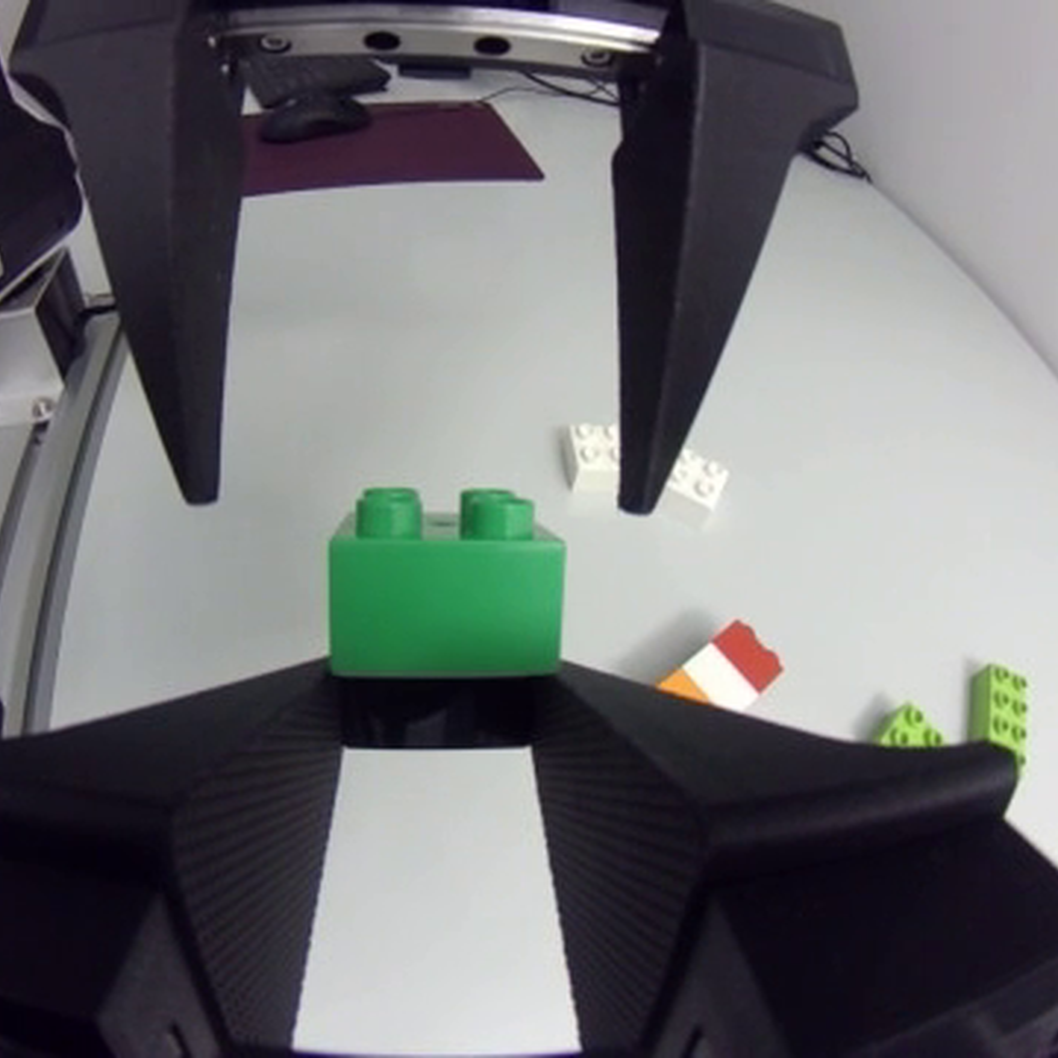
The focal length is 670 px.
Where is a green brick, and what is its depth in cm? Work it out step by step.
Pixel: (445, 577)
Endpoints: (330, 581), (562, 581)
Size in the image = 562 - 330 = 232 px
True size ≈ 3.2 cm
Depth = focal length × true size / size in the image = 670 × 3.2 / 232 = 9.2 cm
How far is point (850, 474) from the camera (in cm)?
36.9
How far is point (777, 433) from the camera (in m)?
0.39
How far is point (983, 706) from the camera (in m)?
0.26
